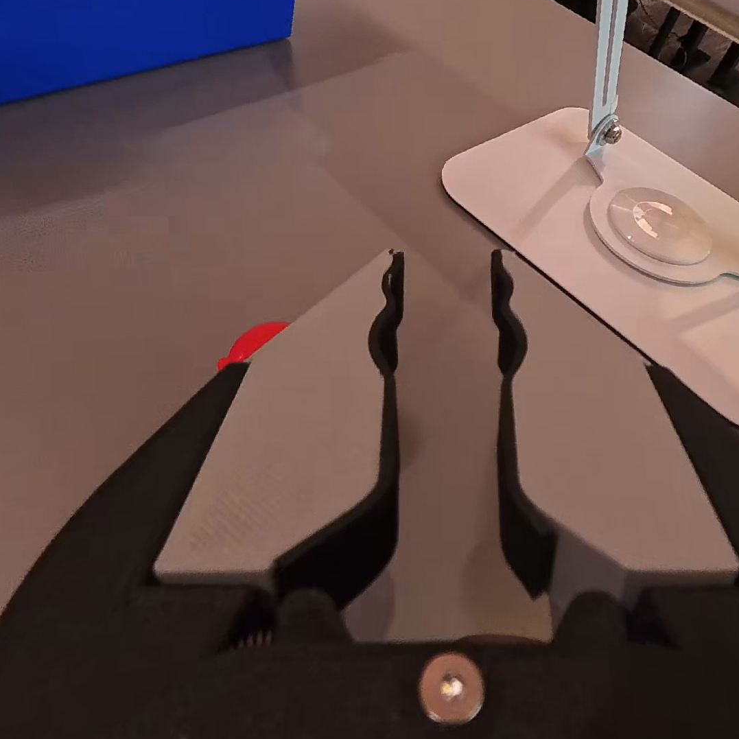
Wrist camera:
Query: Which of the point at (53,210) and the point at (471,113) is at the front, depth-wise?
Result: point at (53,210)
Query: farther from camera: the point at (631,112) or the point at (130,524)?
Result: point at (631,112)
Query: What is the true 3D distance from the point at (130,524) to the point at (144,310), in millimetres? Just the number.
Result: 178
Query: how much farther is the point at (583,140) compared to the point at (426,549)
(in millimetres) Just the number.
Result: 145
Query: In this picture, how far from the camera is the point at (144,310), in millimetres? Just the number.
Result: 237
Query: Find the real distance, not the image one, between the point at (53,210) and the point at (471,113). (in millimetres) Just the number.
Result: 245
